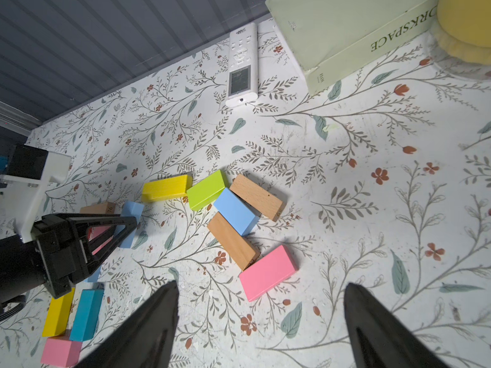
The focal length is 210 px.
Prompt: So how long's the pink block at (273, 268)?
A) 3.8 in B) 2.4 in
Response: B) 2.4 in

Prompt: Before I do anything, I need to know how wide the green block at (204, 192) is.
A) 0.7 in B) 2.6 in C) 1.4 in
Response: C) 1.4 in

Prompt: What's the biggest dimension of the green block at (204, 192)?
A) 4.5 in B) 2.5 in
Response: B) 2.5 in

